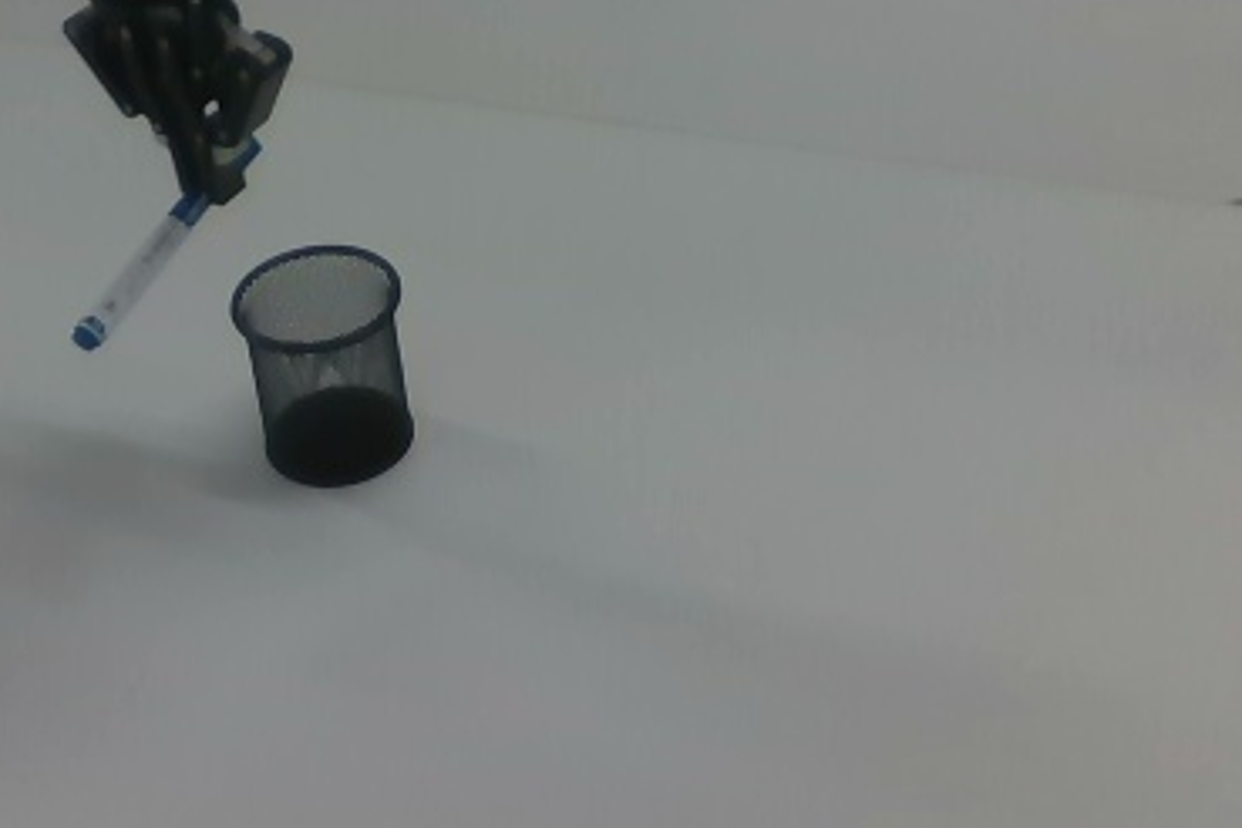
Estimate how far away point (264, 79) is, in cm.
95.0
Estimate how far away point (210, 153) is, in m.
1.005
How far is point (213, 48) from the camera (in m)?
0.956
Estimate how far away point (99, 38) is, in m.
1.009
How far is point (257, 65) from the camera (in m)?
0.942
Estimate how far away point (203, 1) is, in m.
0.943
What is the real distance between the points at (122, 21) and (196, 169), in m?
0.096
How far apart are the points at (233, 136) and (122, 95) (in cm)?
7.3
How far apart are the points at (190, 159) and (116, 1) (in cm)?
11.9
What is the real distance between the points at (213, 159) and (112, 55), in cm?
7.3
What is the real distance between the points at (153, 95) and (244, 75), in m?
0.070
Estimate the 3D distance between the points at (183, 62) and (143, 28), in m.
0.029
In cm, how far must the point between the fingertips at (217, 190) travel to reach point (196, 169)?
1.5
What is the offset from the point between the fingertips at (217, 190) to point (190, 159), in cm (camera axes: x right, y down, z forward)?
-1.3, -1.5, -0.8
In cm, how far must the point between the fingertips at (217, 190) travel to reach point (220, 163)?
3.0
